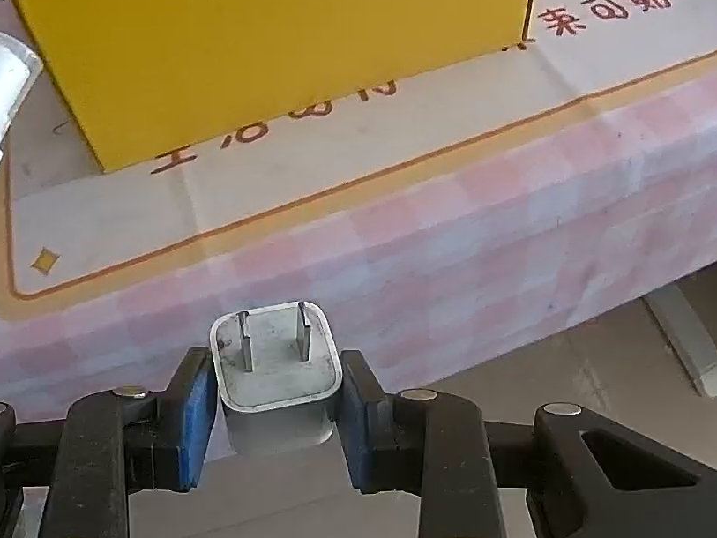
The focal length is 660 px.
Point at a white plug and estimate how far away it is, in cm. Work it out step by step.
Pixel: (280, 367)
Endpoints: (266, 307), (291, 449)
Apparent size = √((291 − 266)² + (449 − 307)²) = 144 px
True size ≈ 2.9 cm
Depth = focal length × true size / apparent size = 660 × 2.9 / 144 = 13.3 cm
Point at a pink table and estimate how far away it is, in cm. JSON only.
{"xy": [688, 168], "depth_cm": 29.4}
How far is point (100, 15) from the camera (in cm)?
24.8
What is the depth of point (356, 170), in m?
0.298
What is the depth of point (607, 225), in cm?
30.7
